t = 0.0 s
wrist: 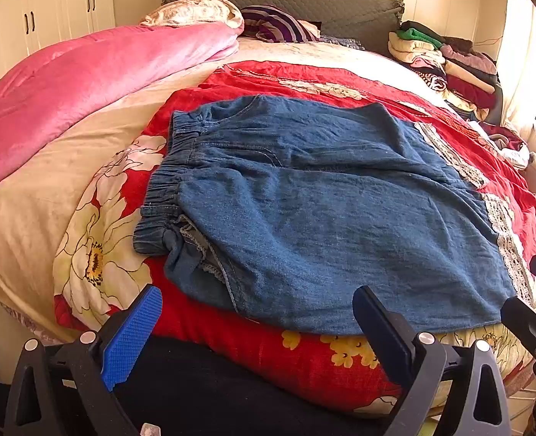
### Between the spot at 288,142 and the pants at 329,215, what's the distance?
10.5 centimeters

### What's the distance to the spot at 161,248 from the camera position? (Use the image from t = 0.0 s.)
17.2 centimeters

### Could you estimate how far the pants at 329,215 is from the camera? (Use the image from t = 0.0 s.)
21.3 centimeters

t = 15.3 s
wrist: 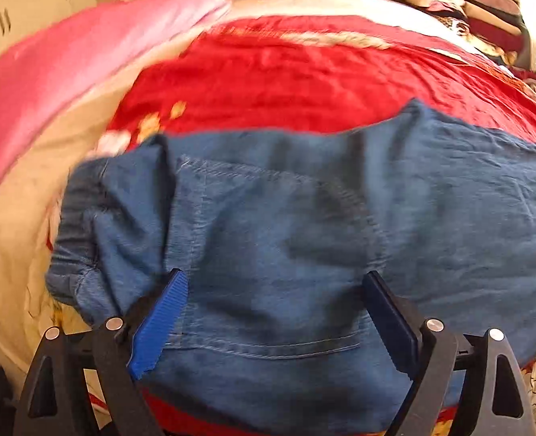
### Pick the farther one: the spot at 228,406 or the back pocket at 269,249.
the back pocket at 269,249

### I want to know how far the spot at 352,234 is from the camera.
12.0 centimeters

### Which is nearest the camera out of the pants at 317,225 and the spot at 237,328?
the spot at 237,328

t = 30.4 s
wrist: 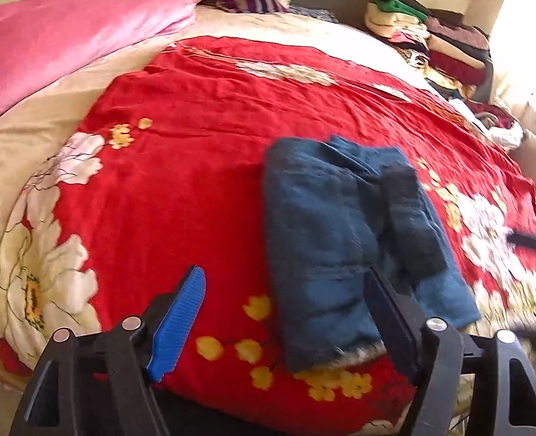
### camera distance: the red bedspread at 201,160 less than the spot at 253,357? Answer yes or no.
no

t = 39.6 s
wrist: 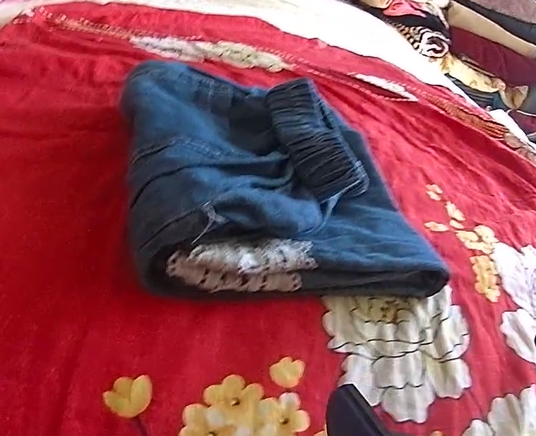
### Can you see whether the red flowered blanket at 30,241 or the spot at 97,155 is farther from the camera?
the spot at 97,155

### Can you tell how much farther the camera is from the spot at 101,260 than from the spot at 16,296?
3.2 centimeters

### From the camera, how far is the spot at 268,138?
27.3 centimeters

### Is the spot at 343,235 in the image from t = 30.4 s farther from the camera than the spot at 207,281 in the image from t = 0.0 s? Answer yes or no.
yes

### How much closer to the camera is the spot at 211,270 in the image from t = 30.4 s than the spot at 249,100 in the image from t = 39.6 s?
9.4 centimeters

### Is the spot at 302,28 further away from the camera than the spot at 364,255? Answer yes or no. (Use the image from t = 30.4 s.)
yes

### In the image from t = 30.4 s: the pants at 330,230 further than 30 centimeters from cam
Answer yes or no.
no

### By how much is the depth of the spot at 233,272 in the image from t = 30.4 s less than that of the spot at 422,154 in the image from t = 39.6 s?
26.3 centimeters

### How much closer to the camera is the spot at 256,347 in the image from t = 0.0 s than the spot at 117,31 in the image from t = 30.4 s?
29.2 centimeters

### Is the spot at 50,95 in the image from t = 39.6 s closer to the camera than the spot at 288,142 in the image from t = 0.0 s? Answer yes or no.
no

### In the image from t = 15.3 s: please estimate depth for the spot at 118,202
11.1 centimeters

